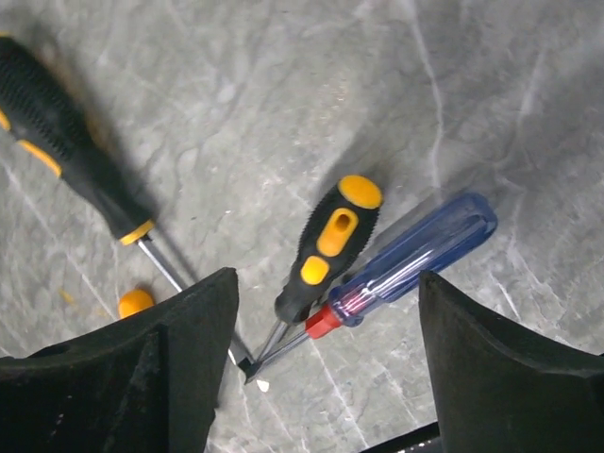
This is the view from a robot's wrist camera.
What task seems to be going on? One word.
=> grasping
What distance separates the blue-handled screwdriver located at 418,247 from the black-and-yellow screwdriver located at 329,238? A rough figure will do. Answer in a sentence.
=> Measured point to point, the blue-handled screwdriver located at 418,247 and the black-and-yellow screwdriver located at 329,238 are 35 mm apart.
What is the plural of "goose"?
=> The plural of "goose" is "geese".
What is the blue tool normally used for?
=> turning screws
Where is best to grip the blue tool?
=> around its handle
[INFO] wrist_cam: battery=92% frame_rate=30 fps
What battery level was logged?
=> 92%
